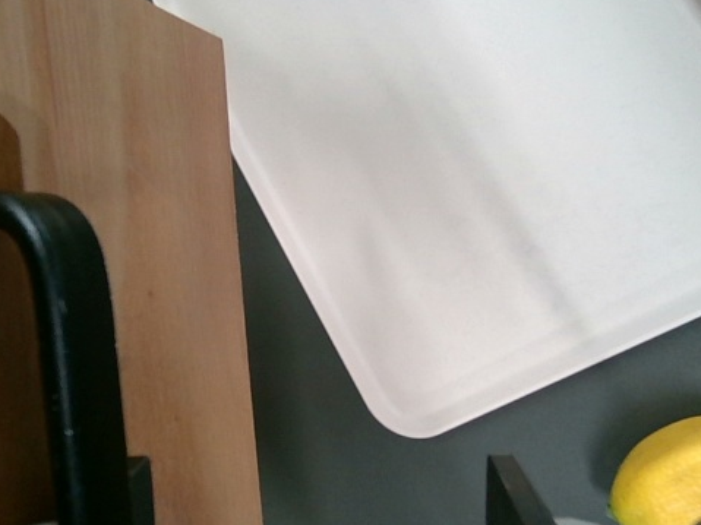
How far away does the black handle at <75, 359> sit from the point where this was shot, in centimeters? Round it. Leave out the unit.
10
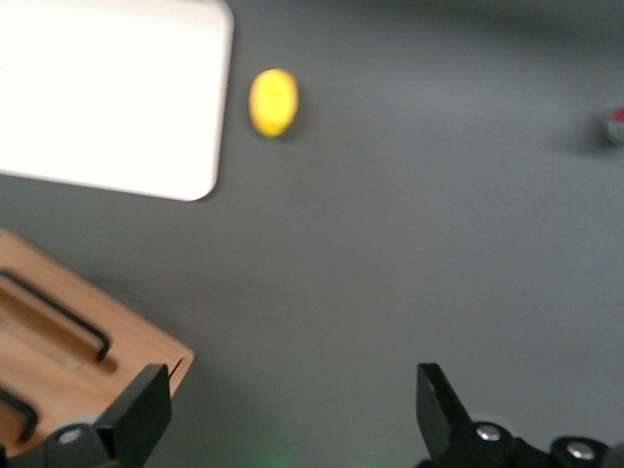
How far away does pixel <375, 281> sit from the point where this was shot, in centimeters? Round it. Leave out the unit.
63
